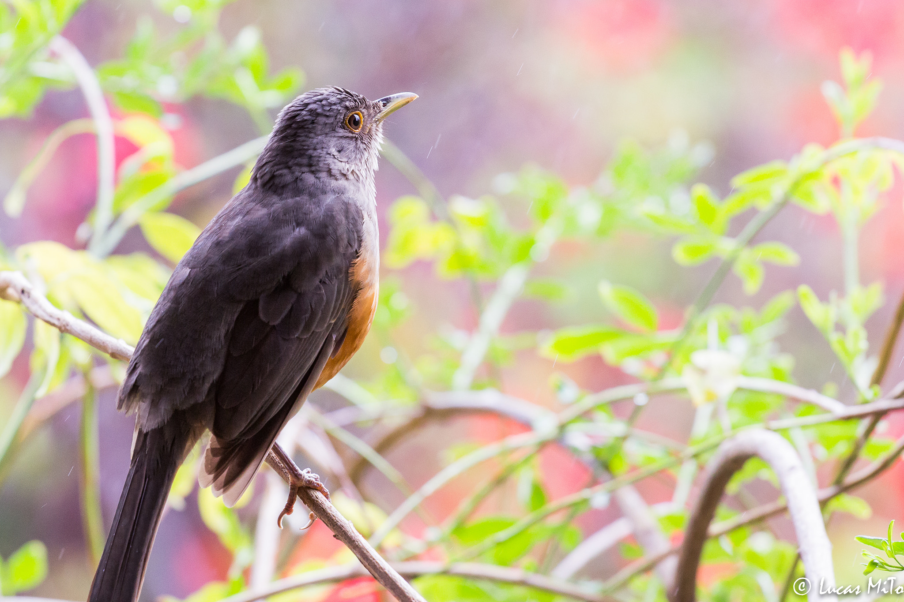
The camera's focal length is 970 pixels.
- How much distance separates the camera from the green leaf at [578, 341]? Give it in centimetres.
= 40.1
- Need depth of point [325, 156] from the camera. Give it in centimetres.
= 41.9
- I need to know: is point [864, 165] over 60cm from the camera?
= no
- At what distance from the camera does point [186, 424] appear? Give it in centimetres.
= 35.3
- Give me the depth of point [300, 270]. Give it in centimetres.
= 36.3
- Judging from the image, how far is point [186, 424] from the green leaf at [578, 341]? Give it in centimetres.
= 15.9
